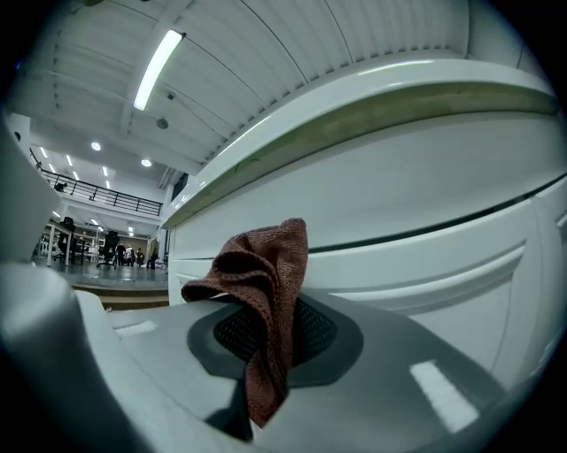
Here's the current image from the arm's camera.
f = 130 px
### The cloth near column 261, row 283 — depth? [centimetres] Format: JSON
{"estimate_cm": 7.9}

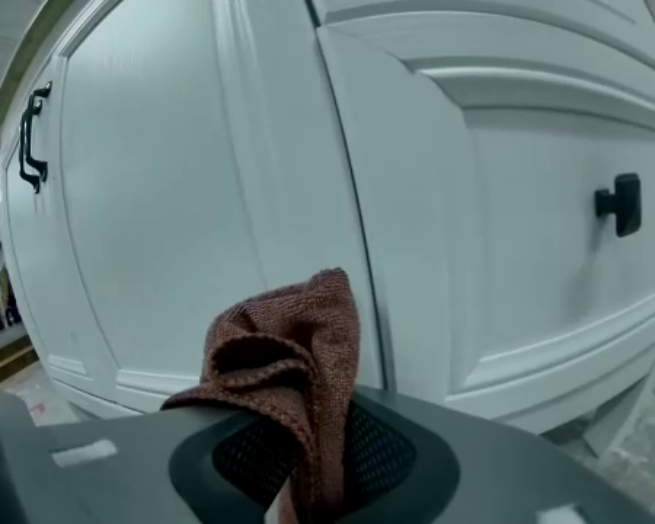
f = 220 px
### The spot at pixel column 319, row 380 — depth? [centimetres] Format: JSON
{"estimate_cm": 8.1}

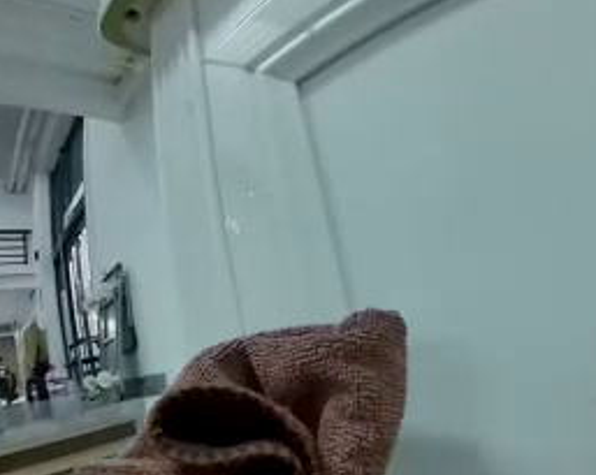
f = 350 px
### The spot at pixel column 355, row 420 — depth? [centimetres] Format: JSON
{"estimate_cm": 7.7}

